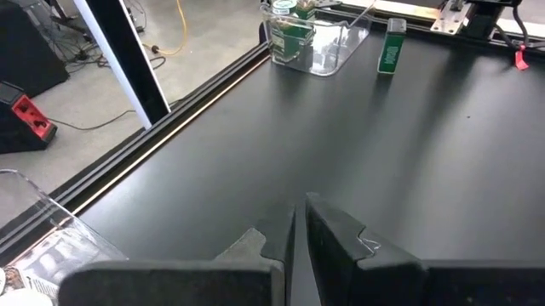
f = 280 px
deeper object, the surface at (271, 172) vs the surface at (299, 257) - The surface at (271, 172)
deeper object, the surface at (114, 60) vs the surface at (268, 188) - The surface at (114, 60)
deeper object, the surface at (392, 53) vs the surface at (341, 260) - The surface at (392, 53)
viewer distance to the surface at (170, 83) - 209 centimeters
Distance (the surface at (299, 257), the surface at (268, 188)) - 10 centimeters
